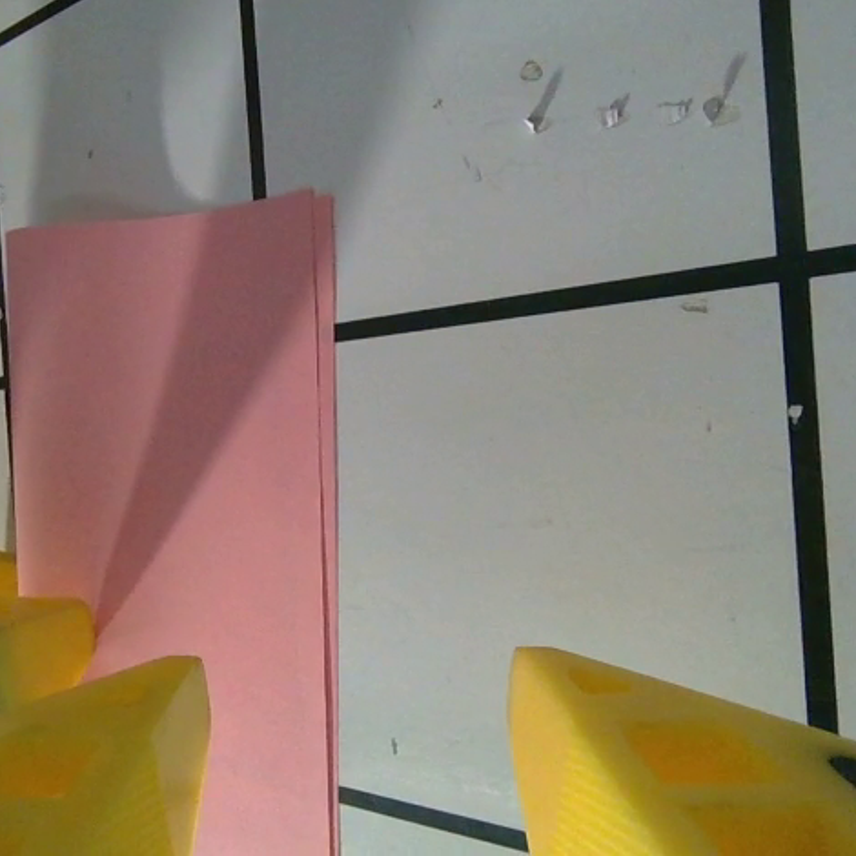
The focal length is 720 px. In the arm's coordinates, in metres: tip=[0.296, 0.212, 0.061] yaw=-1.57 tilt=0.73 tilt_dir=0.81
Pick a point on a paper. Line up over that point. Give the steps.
Paper: at (173, 456)
Going straight down, the gripper lands at: (498, 609)
Gap right in the picture ≈ -0.081 m
Gap up in the picture ≈ 0.029 m
Picture right, in the arm's axes = (cos(yaw), sin(yaw)) = (cos(-1.57), sin(-1.57)) = (0.001, -1.000)
Picture up, in the arm's axes = (-sin(yaw), cos(yaw)) = (1.000, 0.001)
Move = gap right × picture right + gap up × picture up = -0.081 × (0.001, -1.000) + 0.029 × (1.000, 0.001) = (0.029, 0.081) m
Goal = tip + move = (0.296, 0.212) + (0.029, 0.081) = (0.325, 0.293) m
Distance to move = √(0.029² + 0.081²) = 0.086 m
Already lined up (within 0.02 m)? 0.086 ≥ 0.02, so no
